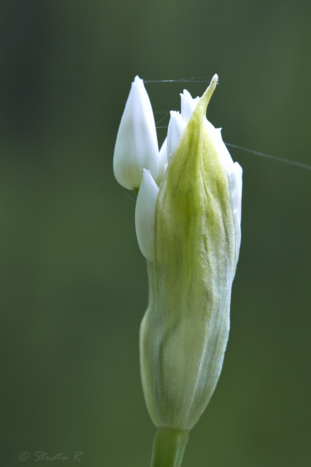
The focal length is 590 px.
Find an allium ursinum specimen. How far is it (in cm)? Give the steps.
Pixel: (187, 262)
Opposite edges: (168, 464), (213, 77)
Apparent span = sqrt((213 - 168)^2 + (464 - 77)^2) = 390 px
True span ≈ 3.5 cm
Depth = focal length * true span / apparent span = 590 * 3.5 / 390 = 5.3 cm
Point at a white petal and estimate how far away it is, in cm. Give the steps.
Pixel: (136, 139)
Opposite edges: (131, 189), (139, 78)
Apparent span = sqrt((139 - 131)^2 + (189 - 78)^2) = 111 px
True span ≈ 1.1 cm
Depth = focal length * true span / apparent span = 590 * 1.1 / 111 = 5.8 cm
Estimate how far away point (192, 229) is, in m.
0.051
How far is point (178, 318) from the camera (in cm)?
5.3
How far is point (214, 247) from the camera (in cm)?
5.2
